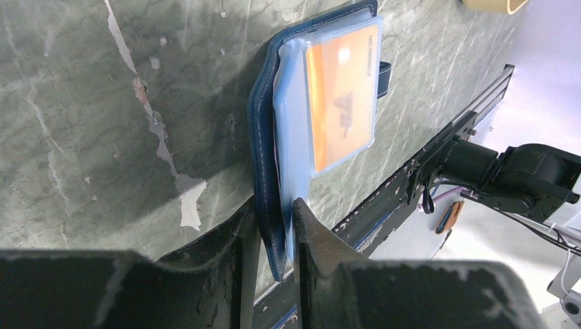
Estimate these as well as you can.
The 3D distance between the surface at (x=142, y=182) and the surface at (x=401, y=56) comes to 0.22 metres.
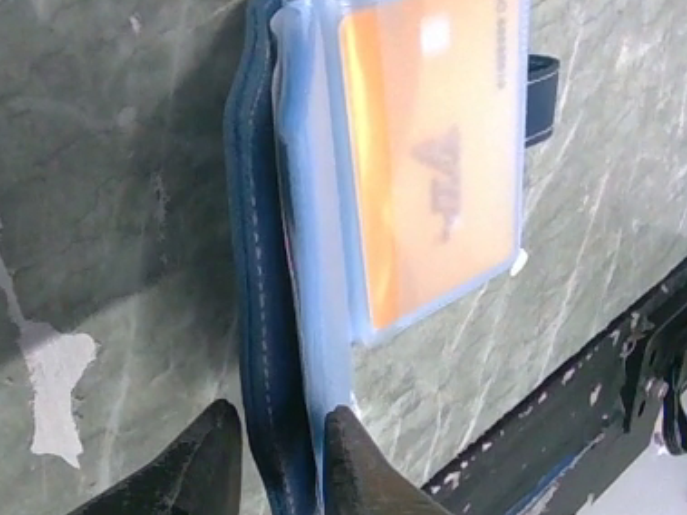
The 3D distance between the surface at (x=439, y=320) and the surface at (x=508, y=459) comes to 0.11 metres.
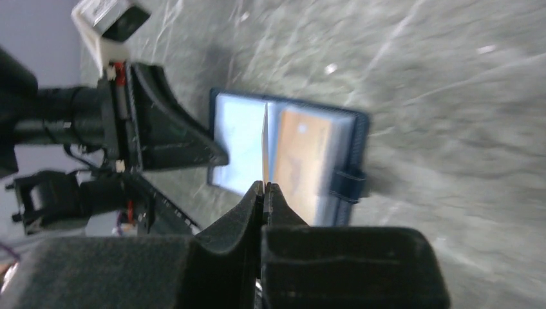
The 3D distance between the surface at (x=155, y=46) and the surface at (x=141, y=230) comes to 0.29 metres.
